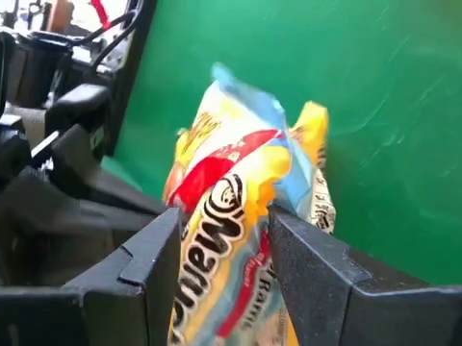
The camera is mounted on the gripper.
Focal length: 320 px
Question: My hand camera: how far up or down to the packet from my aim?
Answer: up 1.6 centimeters

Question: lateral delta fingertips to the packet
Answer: right 0.5 centimeters

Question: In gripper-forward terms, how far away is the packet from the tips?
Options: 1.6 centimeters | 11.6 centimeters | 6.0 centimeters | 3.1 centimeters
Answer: 1.6 centimeters

